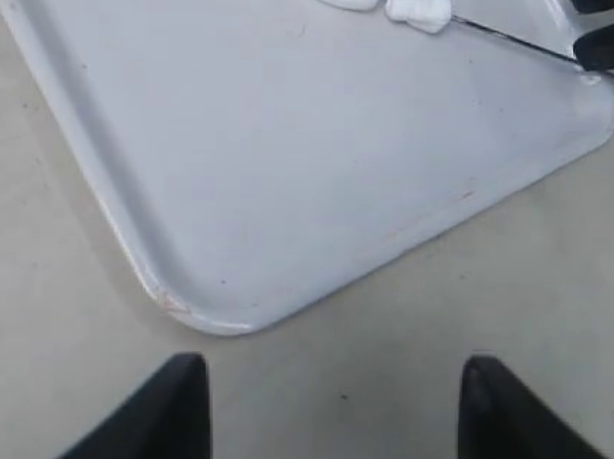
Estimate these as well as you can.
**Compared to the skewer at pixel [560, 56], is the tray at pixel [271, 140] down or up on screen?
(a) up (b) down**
b

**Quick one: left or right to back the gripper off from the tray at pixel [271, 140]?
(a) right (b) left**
a

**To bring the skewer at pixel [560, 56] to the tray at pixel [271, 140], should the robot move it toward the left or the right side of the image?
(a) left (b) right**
a

